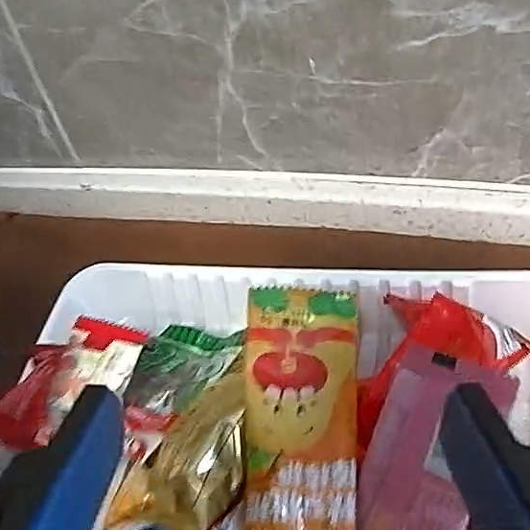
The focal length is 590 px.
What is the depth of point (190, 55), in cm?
27.3
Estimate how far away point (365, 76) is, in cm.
25.6
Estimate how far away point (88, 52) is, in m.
0.289
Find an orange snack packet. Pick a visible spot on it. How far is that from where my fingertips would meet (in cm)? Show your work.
Where the fingertips would meet: pixel (284, 398), depth ≈ 12.9 cm
Orange snack packet: pixel (302, 336), depth ≈ 21.7 cm
Ahead = object depth - fingertip depth = 21.7 - 12.9 = 8.8 cm
Right of the fingertips ≈ 0.7 cm
Down from the fingertips ≈ 0.1 cm
Total distance = sqrt(ahead^2 + right^2 + down^2) = sqrt(8.8^2 + 0.7^2 + 0.1^2) = 8.8 cm
